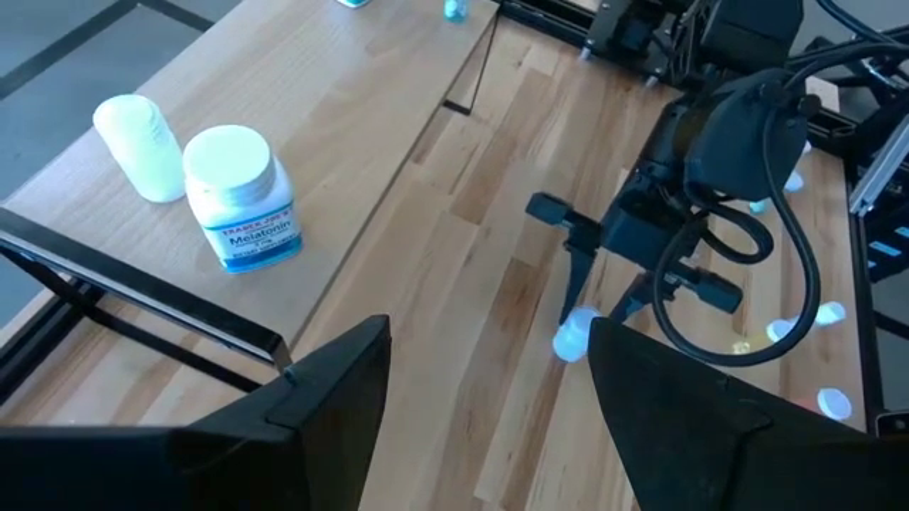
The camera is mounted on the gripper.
> How close are the fingertips to the frosted white bottle seen at [237, 182], distance-wise, in inches?
6.5
